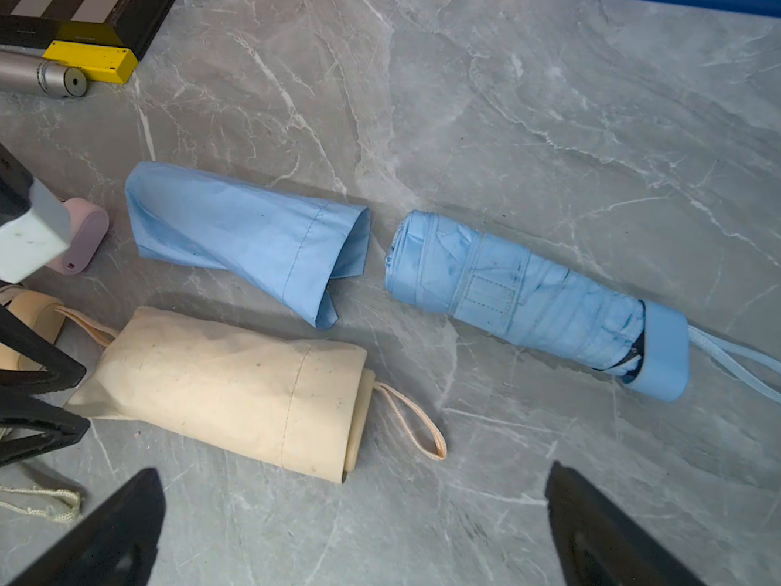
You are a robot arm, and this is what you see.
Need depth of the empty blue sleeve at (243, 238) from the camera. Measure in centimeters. 26.2 cm.
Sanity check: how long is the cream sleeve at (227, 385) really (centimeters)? 16.3 cm.
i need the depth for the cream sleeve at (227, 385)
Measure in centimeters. 23.2 cm.
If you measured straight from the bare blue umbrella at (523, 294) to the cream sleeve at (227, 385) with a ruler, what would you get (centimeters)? 18.0 cm.
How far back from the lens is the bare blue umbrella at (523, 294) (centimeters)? 23.0 cm.
